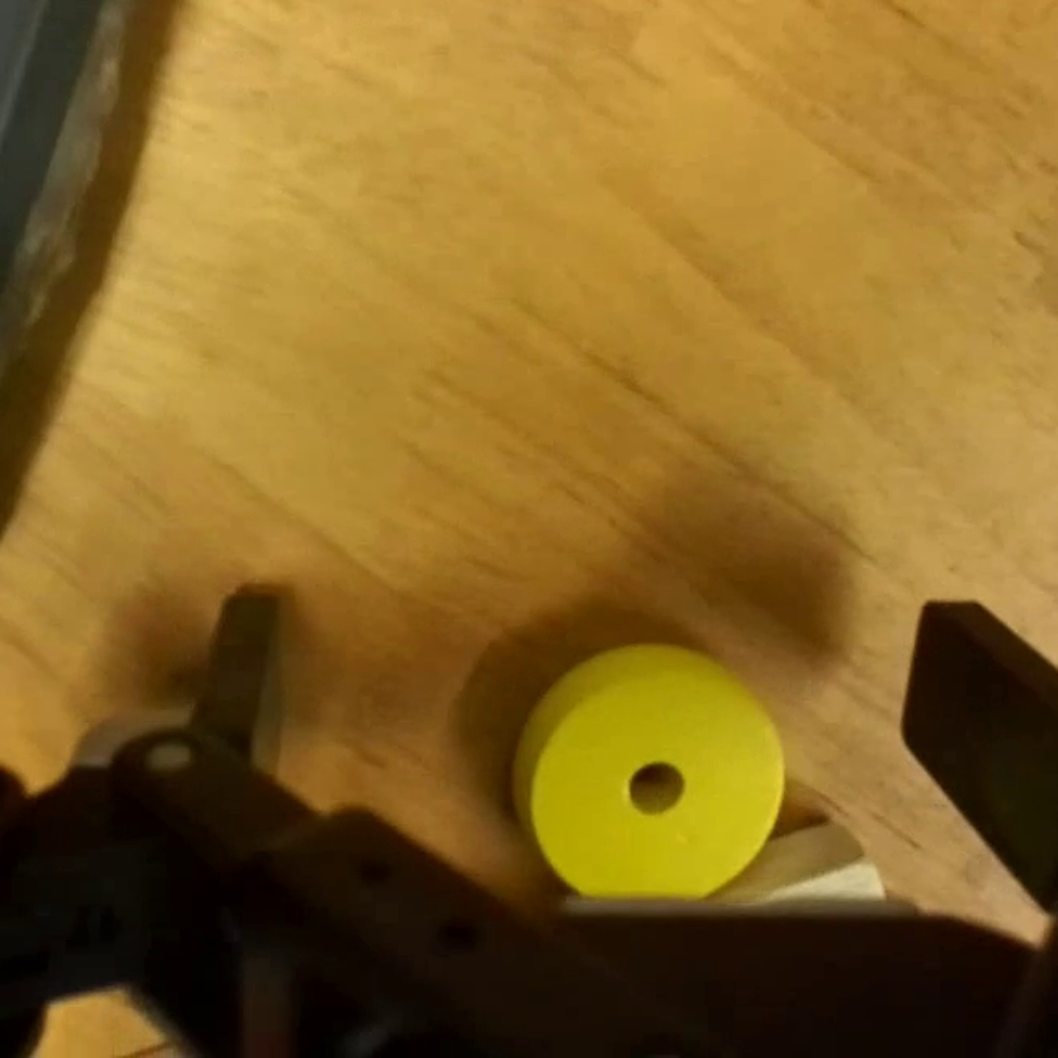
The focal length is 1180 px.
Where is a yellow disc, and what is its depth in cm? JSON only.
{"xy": [607, 791], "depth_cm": 16.2}
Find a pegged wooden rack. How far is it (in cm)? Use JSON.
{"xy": [810, 866], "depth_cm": 16.9}
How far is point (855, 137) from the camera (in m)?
0.155
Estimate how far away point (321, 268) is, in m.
0.153
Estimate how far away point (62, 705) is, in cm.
16.2
